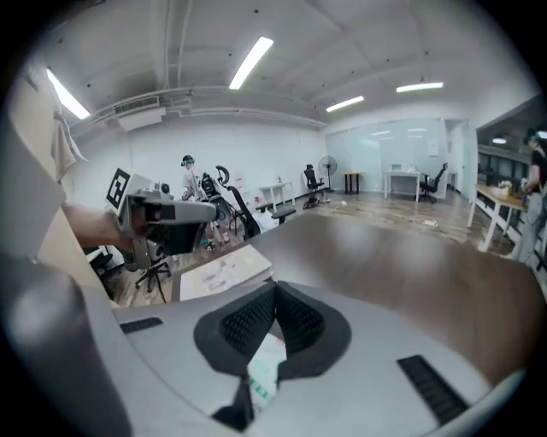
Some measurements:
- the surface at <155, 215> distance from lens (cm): 14
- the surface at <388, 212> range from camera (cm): 222
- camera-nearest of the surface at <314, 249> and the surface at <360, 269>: surface at <360, 269>
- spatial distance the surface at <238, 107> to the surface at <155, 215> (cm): 354
